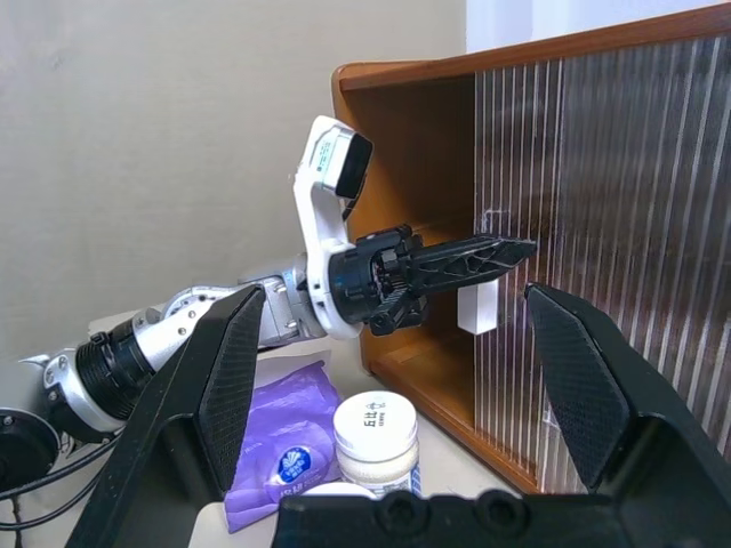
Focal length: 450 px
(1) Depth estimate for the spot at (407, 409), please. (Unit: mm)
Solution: 281 millimetres.
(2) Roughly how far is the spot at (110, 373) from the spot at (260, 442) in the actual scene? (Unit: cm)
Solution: 11.2 centimetres.
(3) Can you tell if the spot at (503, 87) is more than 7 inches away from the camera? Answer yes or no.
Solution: Yes.
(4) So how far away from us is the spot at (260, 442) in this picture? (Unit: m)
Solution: 0.322 metres.
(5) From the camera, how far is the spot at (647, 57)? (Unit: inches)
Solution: 7.3 inches.
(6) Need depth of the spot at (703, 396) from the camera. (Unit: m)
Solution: 0.202 metres.
